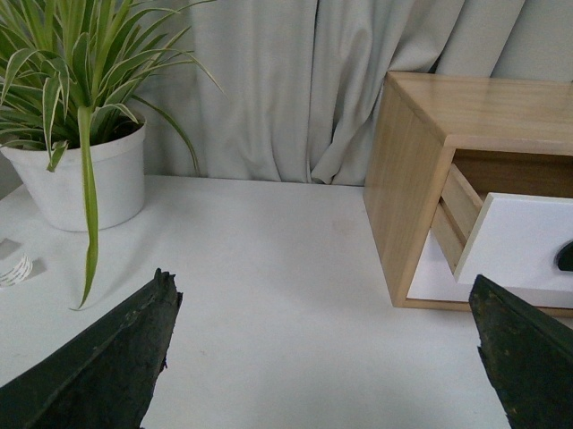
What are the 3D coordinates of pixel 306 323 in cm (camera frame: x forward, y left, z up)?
(39.8, -2.2, -11.6)

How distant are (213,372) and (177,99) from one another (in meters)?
0.446

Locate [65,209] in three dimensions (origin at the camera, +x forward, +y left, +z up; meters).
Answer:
(0.482, 0.300, 0.014)

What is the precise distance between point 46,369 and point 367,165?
61.9cm

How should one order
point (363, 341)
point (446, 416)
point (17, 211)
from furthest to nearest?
point (17, 211) > point (363, 341) > point (446, 416)

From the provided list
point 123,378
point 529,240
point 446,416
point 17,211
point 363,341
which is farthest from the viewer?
point 17,211

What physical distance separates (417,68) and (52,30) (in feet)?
1.596

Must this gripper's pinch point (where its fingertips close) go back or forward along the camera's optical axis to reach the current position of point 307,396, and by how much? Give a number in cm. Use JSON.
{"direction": "forward", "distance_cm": 22.5}

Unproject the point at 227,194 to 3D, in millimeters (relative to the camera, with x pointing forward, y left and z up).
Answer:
(633, 104, 45)

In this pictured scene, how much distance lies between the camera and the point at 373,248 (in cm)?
52.4

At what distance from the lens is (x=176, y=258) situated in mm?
479

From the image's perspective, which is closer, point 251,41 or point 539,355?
point 539,355

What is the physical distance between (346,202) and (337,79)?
209 millimetres

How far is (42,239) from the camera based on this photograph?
492 mm

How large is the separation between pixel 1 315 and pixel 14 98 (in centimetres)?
23.2

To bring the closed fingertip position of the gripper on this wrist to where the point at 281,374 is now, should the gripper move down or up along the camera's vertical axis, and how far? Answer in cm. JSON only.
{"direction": "down", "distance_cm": 13.1}

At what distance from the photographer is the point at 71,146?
16.90 inches

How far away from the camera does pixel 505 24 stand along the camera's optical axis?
1.588 ft

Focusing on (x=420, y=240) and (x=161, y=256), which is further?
(x=161, y=256)

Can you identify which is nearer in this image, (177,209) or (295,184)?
(177,209)

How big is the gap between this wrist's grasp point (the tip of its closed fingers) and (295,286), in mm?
352

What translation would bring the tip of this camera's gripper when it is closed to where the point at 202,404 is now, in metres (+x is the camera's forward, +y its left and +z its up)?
(0.214, 0.085, -0.146)

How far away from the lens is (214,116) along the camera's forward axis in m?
0.599

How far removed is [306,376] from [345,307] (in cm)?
10.4

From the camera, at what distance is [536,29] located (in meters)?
0.491

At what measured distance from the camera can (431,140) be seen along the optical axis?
33.7 centimetres

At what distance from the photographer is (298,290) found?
442 millimetres
